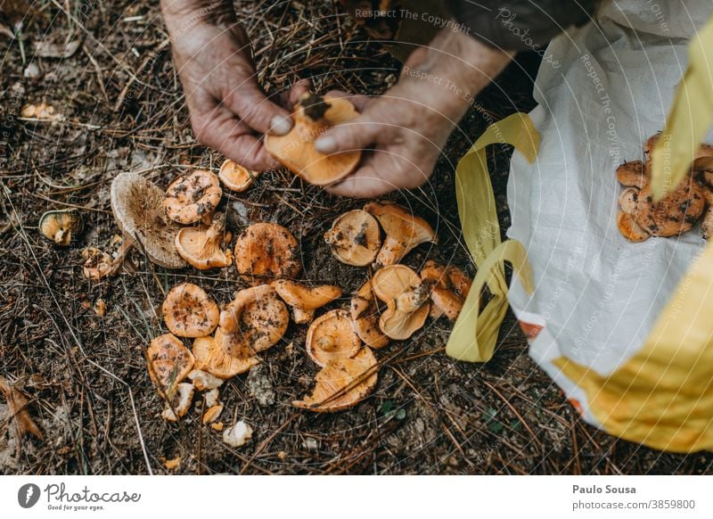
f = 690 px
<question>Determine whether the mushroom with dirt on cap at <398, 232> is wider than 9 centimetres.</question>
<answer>no</answer>
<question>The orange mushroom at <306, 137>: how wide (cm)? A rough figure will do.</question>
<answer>7 centimetres</answer>
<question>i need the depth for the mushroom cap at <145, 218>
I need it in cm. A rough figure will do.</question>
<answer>59 centimetres</answer>
